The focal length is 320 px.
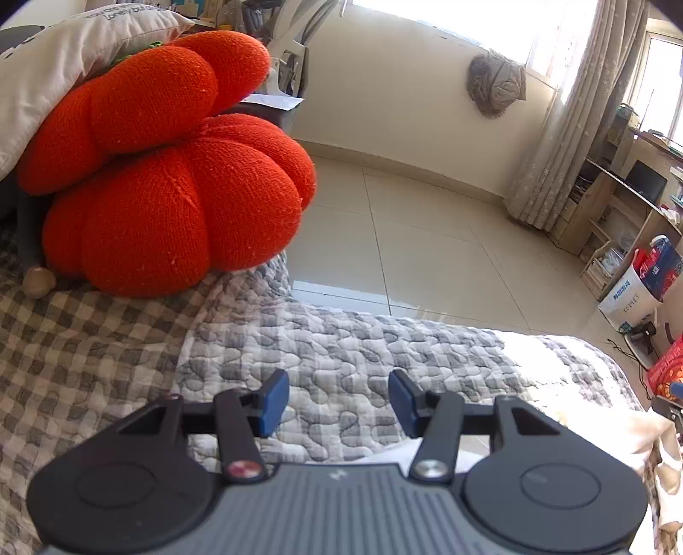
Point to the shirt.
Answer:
(658,431)

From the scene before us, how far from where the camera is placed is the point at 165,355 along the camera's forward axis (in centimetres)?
23.5

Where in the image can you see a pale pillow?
[64,56]

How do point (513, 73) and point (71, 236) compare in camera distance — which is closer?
point (71, 236)

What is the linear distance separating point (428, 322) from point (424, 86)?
6.343 ft

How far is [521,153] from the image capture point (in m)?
1.848

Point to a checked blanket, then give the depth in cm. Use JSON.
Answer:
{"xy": [77, 342], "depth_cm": 21.9}

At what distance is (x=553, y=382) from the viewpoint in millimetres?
297

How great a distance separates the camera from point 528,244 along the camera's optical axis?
177.1 cm

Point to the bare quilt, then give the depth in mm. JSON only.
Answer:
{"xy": [342, 354], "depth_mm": 280}

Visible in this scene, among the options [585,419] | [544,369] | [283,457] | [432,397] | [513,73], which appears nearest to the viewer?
[432,397]

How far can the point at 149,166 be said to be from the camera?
0.820 feet

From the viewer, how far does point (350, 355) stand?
0.285 metres

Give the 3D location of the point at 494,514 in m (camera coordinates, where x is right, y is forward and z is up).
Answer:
(0.028, 0.042, -0.038)

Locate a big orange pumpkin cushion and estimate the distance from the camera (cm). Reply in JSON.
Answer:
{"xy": [171, 171], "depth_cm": 25.2}

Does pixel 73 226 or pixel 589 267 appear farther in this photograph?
pixel 589 267

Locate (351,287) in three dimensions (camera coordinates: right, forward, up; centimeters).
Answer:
(4.6, 103.8, 4.4)

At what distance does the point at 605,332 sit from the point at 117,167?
77.66 inches

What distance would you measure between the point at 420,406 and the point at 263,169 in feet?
0.912

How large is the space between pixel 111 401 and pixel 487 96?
90.32 inches

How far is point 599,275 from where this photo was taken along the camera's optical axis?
1512 millimetres

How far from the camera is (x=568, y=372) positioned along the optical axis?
1.081 ft
